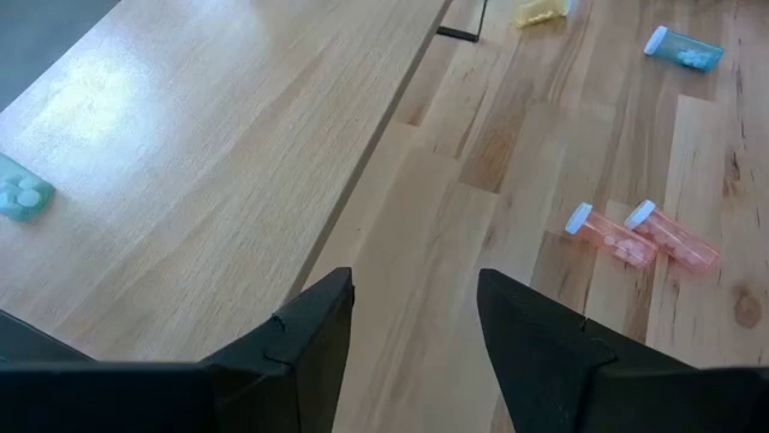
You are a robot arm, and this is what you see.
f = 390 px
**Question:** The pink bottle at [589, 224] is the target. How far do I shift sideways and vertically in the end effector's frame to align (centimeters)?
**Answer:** right 15.4 cm; down 5.6 cm

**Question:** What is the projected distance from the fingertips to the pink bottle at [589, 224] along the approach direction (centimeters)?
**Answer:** about 20.1 cm

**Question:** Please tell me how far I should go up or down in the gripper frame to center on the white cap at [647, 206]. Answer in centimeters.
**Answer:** down 3.6 cm

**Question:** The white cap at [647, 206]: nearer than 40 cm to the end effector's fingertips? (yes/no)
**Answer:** yes

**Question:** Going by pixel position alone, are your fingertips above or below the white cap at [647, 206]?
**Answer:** below

